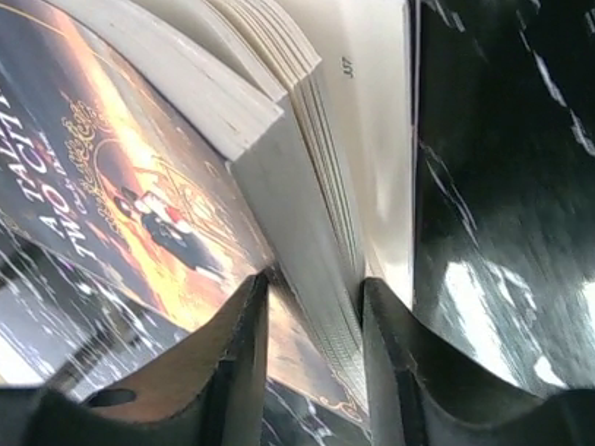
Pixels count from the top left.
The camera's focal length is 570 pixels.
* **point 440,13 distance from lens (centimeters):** 10
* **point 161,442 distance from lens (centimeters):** 5
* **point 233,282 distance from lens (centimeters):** 17
